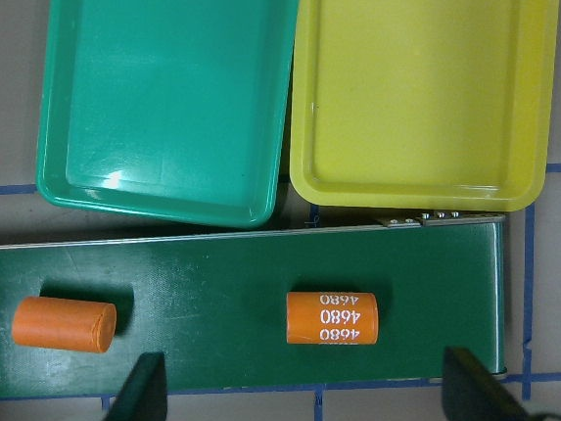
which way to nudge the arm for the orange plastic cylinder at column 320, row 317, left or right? Going by the photo, right.
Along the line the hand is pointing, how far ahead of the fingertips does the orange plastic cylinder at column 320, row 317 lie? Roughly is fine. It's 245mm.
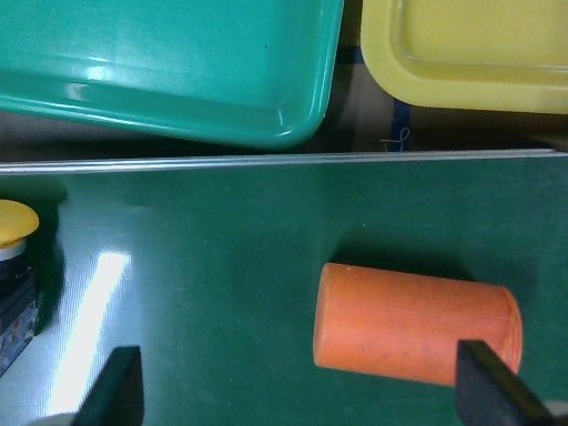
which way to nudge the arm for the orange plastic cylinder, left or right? Going by the photo, right.
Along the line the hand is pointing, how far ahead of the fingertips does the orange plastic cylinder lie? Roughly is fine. It's 59mm.
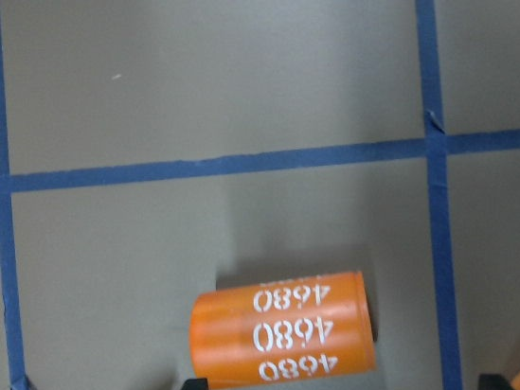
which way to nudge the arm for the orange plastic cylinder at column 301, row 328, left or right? Going by the photo, left.
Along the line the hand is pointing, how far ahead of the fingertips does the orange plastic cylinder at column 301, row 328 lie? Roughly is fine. It's 29mm.
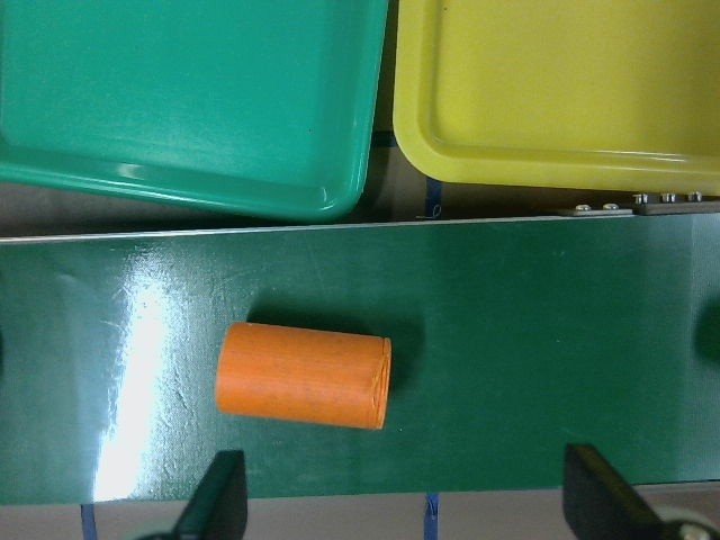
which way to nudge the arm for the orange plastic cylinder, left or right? Going by the photo, left.
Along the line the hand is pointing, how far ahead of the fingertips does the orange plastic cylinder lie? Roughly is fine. It's 91mm.
